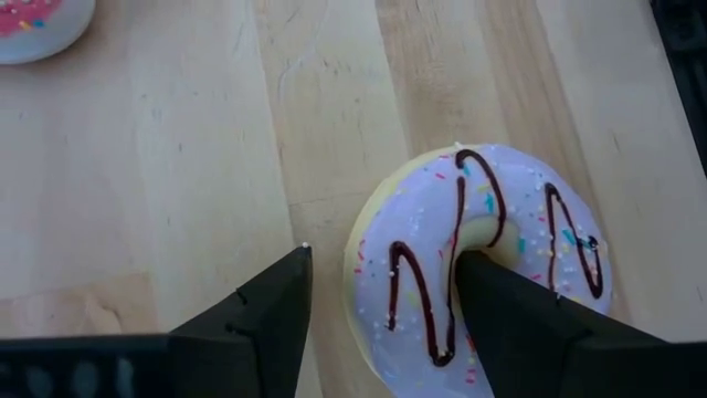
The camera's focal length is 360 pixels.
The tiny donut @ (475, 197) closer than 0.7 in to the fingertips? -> Nope
